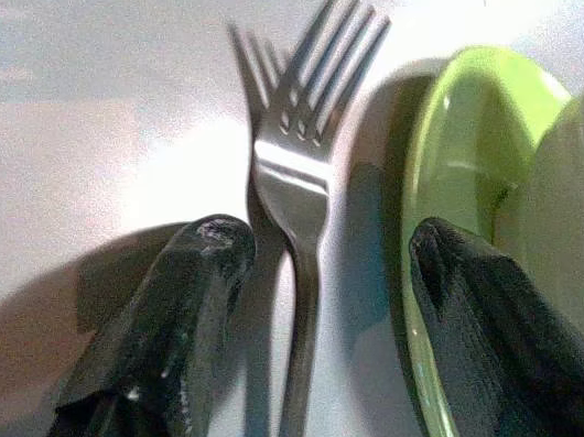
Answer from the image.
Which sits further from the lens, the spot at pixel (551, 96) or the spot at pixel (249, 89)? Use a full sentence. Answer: Of the spot at pixel (249, 89) and the spot at pixel (551, 96), the camera is farther from the spot at pixel (551, 96).
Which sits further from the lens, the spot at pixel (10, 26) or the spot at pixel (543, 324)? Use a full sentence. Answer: Of the spot at pixel (543, 324) and the spot at pixel (10, 26), the camera is farther from the spot at pixel (10, 26).
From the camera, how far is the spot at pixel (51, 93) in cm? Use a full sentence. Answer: The spot at pixel (51, 93) has a depth from the camera of 9.0 cm.
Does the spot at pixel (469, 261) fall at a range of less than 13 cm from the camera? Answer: yes
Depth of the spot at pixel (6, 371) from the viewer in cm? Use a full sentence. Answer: From the look of it, the spot at pixel (6, 371) is 8.1 cm from the camera.
